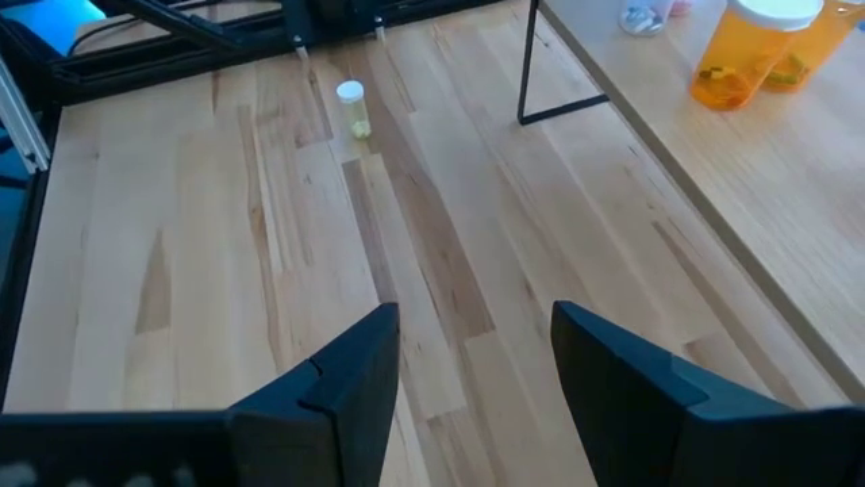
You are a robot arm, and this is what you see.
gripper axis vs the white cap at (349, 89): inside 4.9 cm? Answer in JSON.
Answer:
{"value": false}
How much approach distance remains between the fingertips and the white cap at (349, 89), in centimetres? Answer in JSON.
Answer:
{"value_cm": 37.7}
